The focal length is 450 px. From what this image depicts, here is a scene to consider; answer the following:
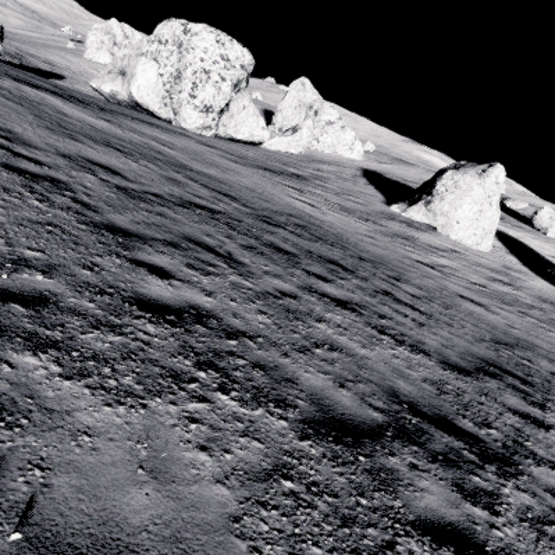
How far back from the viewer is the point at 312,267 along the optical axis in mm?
9541

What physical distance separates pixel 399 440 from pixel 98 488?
303 cm

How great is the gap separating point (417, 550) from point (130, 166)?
33.2ft

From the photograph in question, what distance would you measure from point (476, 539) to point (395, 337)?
4087 millimetres

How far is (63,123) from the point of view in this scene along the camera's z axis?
12533 millimetres

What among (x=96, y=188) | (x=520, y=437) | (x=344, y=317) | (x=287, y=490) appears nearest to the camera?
(x=287, y=490)

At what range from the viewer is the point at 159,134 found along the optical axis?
20371 mm

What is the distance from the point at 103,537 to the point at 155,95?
31993 mm

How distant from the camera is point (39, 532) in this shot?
2.21 meters

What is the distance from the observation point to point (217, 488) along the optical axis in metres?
2.97

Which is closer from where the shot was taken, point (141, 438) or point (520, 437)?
point (141, 438)

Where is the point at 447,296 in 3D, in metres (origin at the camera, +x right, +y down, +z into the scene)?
(4.83, 0.46, 13.14)

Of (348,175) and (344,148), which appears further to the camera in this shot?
(344,148)

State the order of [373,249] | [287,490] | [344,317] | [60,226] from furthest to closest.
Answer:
[373,249]
[344,317]
[60,226]
[287,490]

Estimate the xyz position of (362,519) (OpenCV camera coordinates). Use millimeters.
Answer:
(577, 1641, 3352)

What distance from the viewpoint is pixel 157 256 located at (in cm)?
616

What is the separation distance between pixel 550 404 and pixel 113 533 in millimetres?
8024

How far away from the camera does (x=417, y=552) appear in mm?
3317

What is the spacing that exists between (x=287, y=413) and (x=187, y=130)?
29948 millimetres

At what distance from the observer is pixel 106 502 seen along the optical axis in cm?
251

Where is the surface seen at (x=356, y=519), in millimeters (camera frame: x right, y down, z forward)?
(535, 1628, 3325)

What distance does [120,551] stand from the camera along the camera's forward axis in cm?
232

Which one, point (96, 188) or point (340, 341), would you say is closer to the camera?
point (340, 341)
